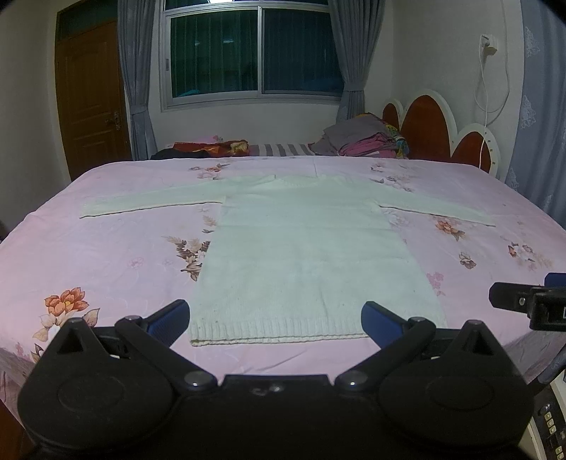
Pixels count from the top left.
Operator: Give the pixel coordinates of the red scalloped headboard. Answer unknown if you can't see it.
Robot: (435, 131)
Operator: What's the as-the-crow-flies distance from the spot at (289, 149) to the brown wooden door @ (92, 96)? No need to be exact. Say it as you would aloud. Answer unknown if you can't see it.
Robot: one hundred ninety-two centimetres
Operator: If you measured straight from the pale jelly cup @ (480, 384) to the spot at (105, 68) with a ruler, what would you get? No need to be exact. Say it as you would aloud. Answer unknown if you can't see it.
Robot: unknown
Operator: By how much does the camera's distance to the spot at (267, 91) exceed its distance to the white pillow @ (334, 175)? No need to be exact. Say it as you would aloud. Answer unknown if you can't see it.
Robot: unknown
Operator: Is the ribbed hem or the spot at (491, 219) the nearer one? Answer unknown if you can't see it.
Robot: the ribbed hem
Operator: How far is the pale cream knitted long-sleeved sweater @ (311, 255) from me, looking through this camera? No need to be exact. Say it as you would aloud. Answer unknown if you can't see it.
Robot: forty-three centimetres
